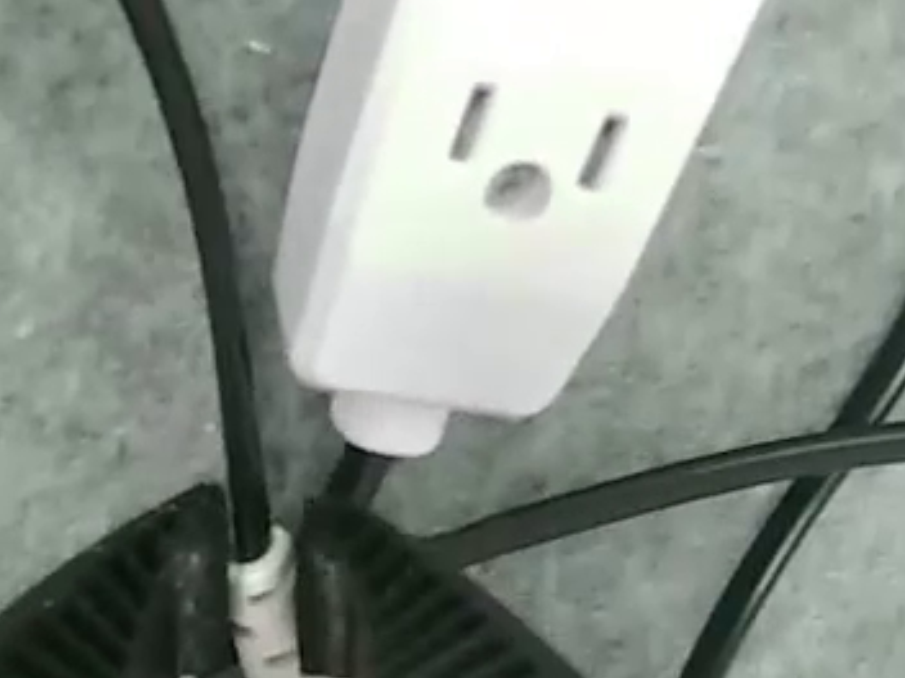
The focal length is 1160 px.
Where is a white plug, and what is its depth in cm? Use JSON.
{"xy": [546, 14], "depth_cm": 9.8}
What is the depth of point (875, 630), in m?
0.176
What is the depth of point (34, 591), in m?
0.104
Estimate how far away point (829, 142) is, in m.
0.143
